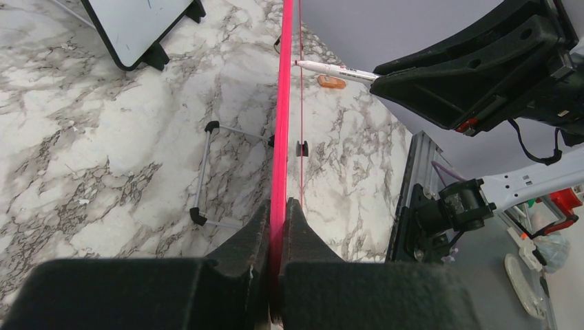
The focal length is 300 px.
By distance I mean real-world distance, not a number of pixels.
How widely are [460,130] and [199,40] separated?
0.427 metres

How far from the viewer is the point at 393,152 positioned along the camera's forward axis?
0.709m

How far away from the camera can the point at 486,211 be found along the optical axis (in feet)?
1.651

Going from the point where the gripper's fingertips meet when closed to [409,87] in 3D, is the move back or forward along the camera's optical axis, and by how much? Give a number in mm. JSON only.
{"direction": "forward", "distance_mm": 104}

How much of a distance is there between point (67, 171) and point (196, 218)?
5.54 inches

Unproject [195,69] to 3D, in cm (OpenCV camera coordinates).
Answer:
(-15.7, -15.7, 46.6)

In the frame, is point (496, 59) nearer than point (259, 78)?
Yes

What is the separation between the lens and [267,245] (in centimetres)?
8.7

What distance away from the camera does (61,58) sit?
0.351 meters

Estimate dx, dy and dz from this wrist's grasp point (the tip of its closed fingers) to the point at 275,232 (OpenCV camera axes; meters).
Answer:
(0.000, 0.003, -0.046)

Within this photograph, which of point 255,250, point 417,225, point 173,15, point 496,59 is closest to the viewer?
point 255,250

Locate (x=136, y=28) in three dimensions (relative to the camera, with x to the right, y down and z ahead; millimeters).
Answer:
(-201, -177, 373)

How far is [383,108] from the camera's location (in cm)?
77.9

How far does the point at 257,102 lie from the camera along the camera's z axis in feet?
1.684

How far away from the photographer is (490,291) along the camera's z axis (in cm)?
67.5

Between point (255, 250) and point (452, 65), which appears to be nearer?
point (255, 250)

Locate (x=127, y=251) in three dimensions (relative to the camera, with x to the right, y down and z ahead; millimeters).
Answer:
(-173, 86, 304)

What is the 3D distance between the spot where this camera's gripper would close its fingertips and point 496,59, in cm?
18.4

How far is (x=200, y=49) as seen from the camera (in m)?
0.492

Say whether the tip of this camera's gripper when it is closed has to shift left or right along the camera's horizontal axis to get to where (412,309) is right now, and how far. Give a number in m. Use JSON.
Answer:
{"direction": "right", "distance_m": 0.019}

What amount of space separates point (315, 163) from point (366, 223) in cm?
14.2

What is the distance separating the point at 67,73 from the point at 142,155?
0.128 metres

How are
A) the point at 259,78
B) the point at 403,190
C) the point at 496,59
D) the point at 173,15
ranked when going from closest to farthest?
the point at 496,59
the point at 173,15
the point at 259,78
the point at 403,190

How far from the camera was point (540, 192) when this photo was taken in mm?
467

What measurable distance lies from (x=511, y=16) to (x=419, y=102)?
0.278 feet

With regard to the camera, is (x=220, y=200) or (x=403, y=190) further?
(x=403, y=190)

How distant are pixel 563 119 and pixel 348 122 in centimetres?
43.0
